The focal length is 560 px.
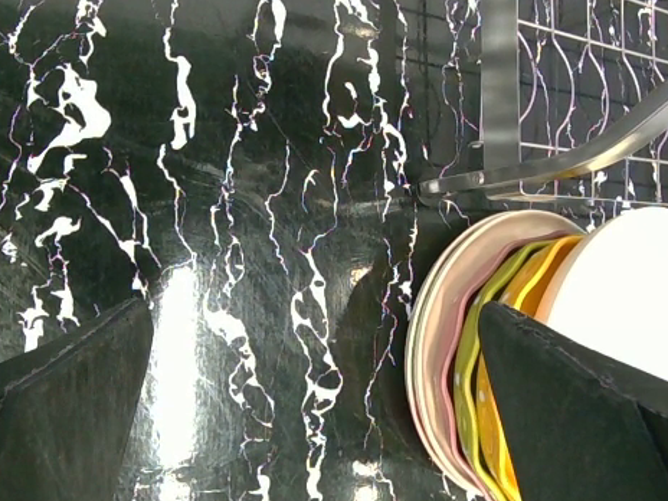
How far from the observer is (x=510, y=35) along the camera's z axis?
0.329 meters

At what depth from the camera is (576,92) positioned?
46.3cm

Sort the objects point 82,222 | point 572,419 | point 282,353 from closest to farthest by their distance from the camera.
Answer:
point 572,419 < point 82,222 < point 282,353

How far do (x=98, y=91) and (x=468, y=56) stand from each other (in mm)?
259

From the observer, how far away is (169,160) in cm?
30.9

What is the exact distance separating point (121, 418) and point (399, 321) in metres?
0.272

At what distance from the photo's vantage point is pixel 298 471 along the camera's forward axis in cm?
34.5

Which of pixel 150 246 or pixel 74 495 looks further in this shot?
pixel 150 246

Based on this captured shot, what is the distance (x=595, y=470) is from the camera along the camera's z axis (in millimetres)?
89

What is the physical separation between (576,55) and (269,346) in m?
0.350

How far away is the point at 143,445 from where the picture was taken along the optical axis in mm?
302

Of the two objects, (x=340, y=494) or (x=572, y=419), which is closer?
(x=572, y=419)

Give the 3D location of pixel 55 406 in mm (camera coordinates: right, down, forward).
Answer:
(-46, 26, 93)

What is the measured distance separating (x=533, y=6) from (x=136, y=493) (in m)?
0.442

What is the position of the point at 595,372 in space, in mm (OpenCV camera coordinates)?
(44, 21, 95)

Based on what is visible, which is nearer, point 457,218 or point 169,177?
point 169,177

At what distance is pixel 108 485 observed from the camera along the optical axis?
117 mm

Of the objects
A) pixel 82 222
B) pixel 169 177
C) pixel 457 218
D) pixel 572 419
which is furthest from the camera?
pixel 457 218

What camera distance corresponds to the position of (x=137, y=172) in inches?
11.85

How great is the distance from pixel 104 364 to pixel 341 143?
26.8 cm

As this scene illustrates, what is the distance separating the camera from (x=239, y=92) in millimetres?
328

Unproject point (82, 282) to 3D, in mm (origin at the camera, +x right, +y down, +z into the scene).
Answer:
(-130, 17, 288)

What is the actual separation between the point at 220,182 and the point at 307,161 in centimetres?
5.7
